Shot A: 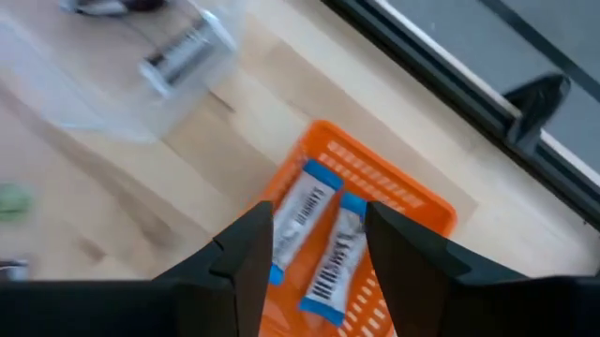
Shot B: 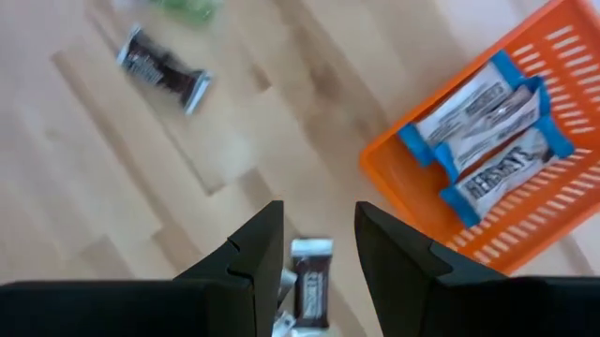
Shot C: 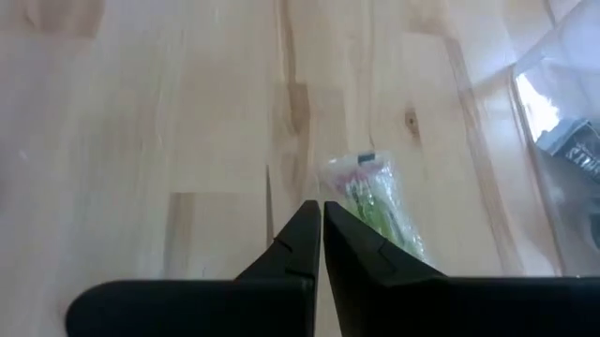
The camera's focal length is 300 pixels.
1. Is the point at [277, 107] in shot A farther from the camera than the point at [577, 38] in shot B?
yes
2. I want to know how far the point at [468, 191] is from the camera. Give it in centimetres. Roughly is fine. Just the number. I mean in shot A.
26
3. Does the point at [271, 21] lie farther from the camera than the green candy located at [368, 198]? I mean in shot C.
yes
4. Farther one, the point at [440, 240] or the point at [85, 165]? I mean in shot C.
point at [440, 240]
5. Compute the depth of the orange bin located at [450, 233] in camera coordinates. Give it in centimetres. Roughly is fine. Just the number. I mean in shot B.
23
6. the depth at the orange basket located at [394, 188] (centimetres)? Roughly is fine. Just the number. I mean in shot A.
21
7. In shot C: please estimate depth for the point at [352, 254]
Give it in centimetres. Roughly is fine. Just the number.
7
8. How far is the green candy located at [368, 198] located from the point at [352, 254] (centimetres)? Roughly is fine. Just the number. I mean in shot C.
8
